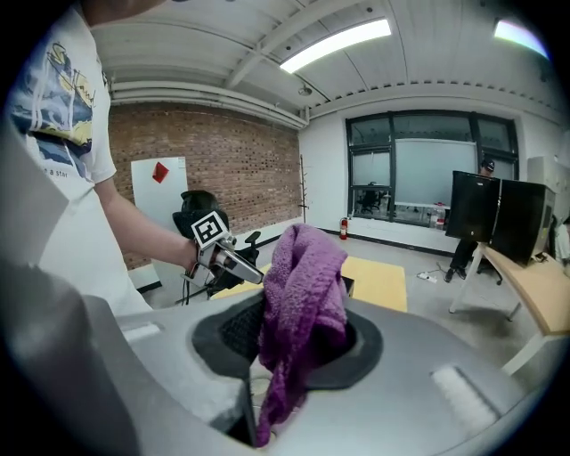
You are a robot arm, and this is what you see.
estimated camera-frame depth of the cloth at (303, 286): 7cm
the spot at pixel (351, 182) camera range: 250cm
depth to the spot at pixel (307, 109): 218cm
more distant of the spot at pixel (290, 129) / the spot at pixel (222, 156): the spot at pixel (290, 129)
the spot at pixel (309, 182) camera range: 284cm
